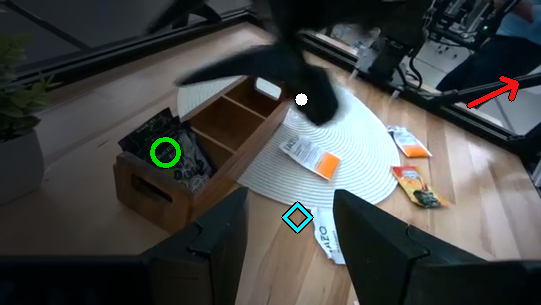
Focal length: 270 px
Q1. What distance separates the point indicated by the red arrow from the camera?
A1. Looks like 56.9 centimeters.

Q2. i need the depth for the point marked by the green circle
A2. Looks like 24.8 centimeters.

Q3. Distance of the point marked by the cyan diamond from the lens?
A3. About 31.0 centimeters from the camera.

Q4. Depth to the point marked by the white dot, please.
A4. It's about 20.0 centimeters away.

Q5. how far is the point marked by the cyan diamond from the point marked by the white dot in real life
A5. That's roughly 15.6 centimeters.

